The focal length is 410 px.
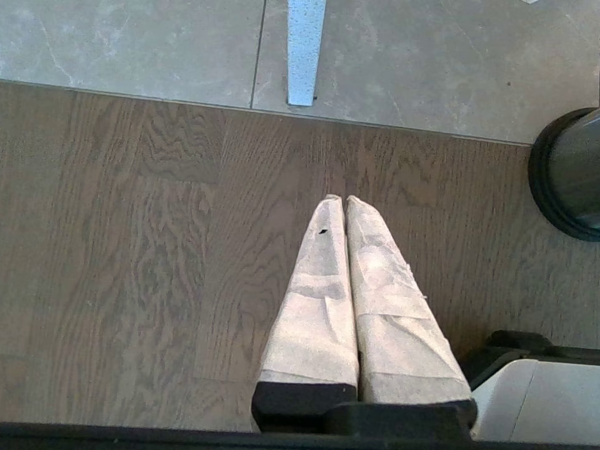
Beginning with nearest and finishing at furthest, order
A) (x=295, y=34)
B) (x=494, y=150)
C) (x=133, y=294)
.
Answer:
(x=295, y=34) → (x=133, y=294) → (x=494, y=150)

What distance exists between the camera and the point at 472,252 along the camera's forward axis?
2.245 feet

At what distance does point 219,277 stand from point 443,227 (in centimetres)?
38.4

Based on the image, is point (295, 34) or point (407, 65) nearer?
point (295, 34)

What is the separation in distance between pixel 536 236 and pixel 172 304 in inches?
24.46

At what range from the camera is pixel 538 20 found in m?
0.74

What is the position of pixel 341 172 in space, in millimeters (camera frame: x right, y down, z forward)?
(70, -88, 693)

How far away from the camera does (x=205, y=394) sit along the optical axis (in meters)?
0.64

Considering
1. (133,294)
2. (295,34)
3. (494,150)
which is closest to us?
(295,34)

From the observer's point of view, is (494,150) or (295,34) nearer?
(295,34)

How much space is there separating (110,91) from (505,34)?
70.7cm

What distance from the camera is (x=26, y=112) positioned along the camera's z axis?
0.68m

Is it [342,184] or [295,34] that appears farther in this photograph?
[342,184]

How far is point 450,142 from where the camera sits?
0.71m

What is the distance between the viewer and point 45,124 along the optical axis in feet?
2.23

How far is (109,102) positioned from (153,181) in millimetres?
157

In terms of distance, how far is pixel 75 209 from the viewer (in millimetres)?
665

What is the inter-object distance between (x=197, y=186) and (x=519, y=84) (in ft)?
1.95

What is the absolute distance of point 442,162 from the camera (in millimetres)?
701

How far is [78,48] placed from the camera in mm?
700

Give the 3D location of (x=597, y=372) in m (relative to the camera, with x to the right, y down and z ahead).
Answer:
(0.304, 0.151, 0.406)

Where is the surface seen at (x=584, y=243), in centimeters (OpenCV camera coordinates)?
(49.2, 3.2, 69.2)

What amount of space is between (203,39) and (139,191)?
0.943ft
